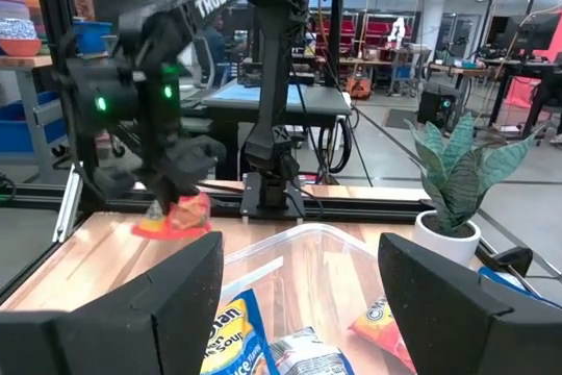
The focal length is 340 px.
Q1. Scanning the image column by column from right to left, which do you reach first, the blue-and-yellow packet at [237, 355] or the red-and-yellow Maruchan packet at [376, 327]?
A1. The red-and-yellow Maruchan packet.

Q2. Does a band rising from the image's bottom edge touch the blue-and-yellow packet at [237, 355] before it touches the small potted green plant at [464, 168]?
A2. Yes.

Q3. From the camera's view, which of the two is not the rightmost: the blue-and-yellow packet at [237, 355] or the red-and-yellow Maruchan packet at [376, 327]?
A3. The blue-and-yellow packet.

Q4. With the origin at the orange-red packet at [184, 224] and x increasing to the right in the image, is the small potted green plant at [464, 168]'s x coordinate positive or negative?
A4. Positive.

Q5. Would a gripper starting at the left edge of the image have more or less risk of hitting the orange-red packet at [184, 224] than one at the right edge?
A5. More.

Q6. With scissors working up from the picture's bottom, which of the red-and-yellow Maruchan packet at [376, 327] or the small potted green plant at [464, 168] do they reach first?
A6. The red-and-yellow Maruchan packet.

